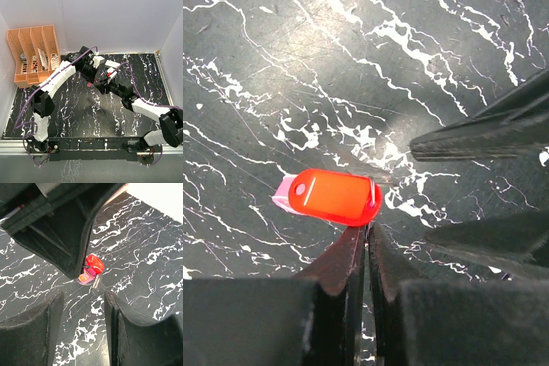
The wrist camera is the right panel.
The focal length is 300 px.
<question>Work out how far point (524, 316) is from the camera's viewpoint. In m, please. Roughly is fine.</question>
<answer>0.03 m</answer>
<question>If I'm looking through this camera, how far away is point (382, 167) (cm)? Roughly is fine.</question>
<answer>32 cm</answer>
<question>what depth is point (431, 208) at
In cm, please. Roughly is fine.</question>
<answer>35 cm</answer>
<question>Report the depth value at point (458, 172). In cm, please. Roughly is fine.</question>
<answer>34 cm</answer>
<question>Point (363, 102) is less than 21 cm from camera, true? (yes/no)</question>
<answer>No</answer>
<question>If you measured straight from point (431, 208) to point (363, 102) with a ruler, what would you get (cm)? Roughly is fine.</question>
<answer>14 cm</answer>
